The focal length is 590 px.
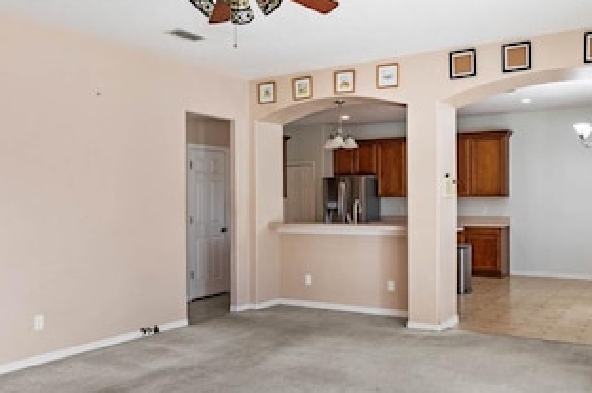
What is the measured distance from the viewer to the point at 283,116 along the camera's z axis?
7389 millimetres

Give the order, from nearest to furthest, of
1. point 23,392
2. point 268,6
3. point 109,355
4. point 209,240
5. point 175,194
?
point 268,6, point 23,392, point 109,355, point 175,194, point 209,240

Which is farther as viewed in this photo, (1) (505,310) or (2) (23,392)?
(1) (505,310)

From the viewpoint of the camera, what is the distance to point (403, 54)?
19.8ft

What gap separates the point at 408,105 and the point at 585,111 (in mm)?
4524

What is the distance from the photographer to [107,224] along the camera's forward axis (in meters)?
5.57

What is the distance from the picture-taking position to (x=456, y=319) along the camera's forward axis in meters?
6.35

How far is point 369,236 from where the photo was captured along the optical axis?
22.6 ft

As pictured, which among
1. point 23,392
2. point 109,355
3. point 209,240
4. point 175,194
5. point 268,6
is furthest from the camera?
point 209,240

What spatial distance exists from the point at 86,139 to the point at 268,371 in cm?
262

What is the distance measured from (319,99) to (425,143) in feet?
4.56

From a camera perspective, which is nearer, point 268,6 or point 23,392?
point 268,6

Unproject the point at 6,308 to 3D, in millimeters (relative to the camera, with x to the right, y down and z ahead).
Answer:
(-2287, 882, 4762)

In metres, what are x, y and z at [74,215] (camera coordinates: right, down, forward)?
(-1.95, 0.16, 5.28)

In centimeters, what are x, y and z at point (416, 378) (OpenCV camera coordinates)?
(91, 137, 443)

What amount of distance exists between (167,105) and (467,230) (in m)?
5.53

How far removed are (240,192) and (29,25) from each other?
3.04 metres

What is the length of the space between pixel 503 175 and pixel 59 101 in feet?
23.0

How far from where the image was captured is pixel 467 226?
9.46 meters

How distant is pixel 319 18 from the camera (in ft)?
15.6

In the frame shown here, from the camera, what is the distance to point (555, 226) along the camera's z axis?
9.39 m

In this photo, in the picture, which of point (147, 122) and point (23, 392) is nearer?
point (23, 392)

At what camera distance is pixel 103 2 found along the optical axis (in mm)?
4453
